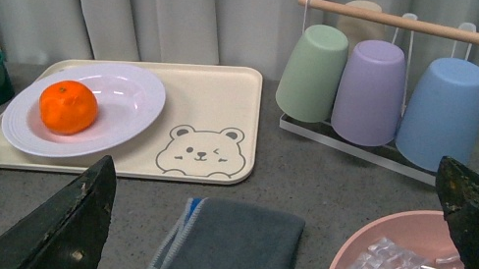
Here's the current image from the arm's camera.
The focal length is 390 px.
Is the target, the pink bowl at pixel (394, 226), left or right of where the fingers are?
right
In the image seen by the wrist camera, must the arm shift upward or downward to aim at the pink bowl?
down
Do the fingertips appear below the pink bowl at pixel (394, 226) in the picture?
no
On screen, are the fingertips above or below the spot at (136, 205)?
above
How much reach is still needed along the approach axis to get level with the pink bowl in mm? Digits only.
129
